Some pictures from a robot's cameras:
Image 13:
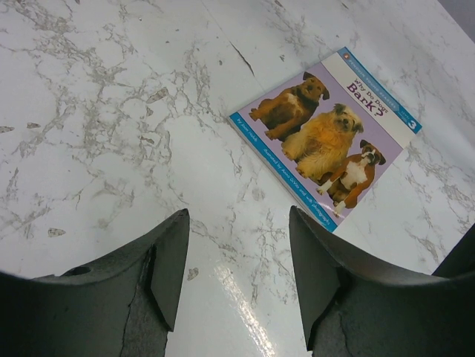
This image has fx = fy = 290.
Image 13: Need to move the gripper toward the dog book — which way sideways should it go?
right

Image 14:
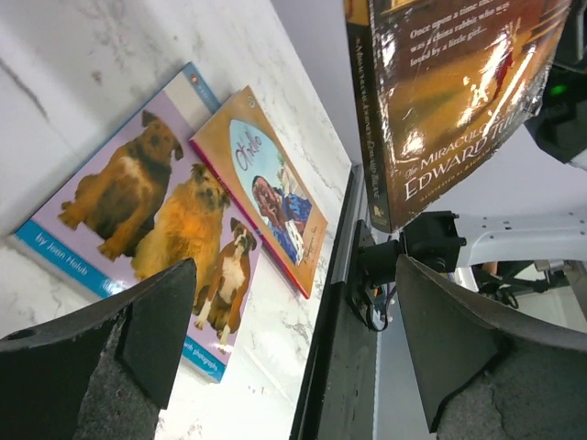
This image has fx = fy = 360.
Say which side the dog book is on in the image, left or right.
left

